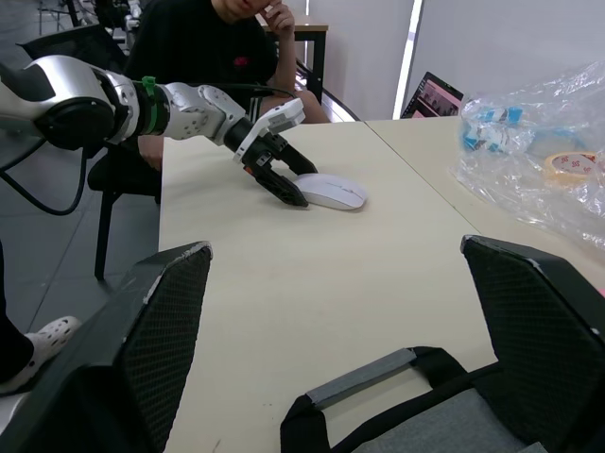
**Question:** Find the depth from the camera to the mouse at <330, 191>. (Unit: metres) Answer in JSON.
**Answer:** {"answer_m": 0.501}

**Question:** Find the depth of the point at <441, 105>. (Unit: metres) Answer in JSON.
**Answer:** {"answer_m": 1.073}

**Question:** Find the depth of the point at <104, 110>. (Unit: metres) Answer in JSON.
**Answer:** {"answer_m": 0.359}

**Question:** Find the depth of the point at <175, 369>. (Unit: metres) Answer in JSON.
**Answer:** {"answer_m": 0.077}

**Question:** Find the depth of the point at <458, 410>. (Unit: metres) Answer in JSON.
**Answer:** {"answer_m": 0.237}

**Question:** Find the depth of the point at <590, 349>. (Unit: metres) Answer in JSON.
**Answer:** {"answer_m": 0.060}

